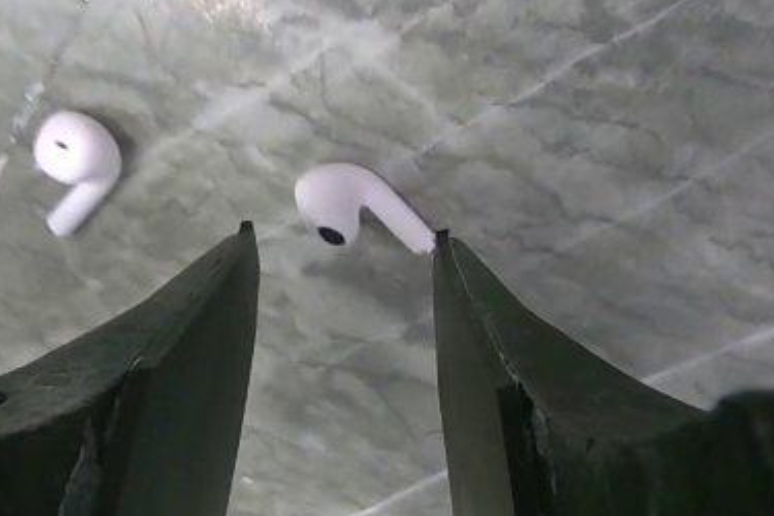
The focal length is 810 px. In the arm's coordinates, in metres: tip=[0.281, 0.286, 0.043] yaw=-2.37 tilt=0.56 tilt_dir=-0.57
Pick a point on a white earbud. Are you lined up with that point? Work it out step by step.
White earbud: pixel (335, 192)
Where the gripper would land: (366, 199)
Offset right in the picture ~ -0.007 m
Offset up in the picture ~ 0.001 m
Picture right, in the arm's axes = (cos(yaw), sin(yaw)) = (cos(-2.37), sin(-2.37)) = (-0.717, -0.697)
Picture up, in the arm's axes = (-sin(yaw), cos(yaw)) = (0.697, -0.717)
Move = offset right * picture right + offset up * picture up = -0.007 * (-0.717, -0.697) + 0.001 * (0.697, -0.717) = (0.006, 0.004) m
Goal = tip + move = (0.281, 0.286) + (0.006, 0.004) = (0.287, 0.290) m
Length of the move = sqrt(0.006**2 + 0.004**2) = 0.007 m
Lined up (within 0.02 m)? 0.007 < 0.02, so yes
